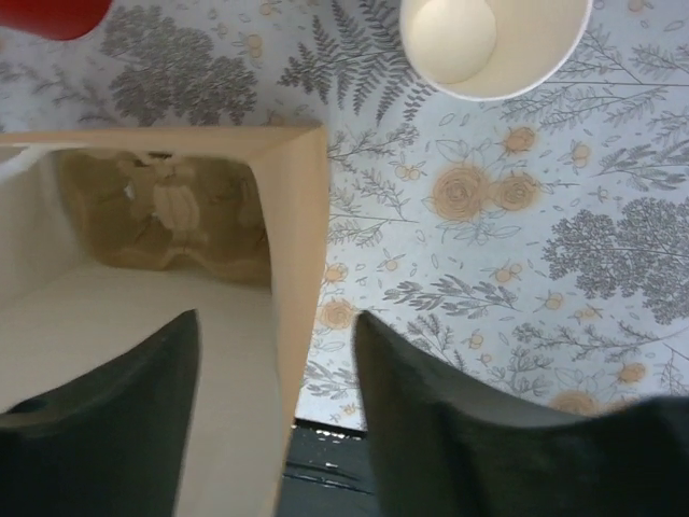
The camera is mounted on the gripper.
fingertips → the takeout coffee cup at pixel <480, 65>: 0.28 m.
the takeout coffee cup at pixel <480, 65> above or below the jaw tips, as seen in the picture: Above.
